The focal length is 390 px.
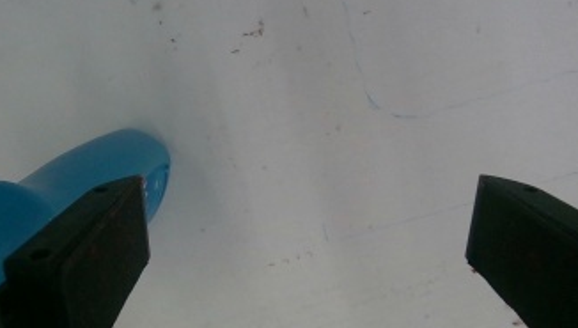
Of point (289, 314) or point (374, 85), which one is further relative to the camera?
point (289, 314)

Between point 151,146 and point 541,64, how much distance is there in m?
0.263

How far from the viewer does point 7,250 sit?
11.2 centimetres

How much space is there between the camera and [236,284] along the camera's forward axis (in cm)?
28.8

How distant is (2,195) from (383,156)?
0.221m

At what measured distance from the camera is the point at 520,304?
0.083 metres

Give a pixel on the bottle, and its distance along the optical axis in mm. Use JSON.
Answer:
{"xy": [4, 213], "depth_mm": 116}

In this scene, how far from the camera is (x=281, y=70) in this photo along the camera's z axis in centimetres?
25.6

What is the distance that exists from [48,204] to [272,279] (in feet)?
0.628

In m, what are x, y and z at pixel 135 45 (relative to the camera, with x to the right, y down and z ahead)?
(-0.101, -0.078, 0.249)

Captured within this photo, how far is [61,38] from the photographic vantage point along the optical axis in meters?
0.246

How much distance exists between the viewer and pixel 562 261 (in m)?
0.072

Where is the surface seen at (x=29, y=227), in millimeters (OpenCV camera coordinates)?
(-83, 20, 118)

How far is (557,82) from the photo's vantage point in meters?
0.266

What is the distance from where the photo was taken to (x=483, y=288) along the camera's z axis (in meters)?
0.297

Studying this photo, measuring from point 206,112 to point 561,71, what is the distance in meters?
0.239

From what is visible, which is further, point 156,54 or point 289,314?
point 289,314

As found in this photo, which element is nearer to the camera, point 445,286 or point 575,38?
point 575,38
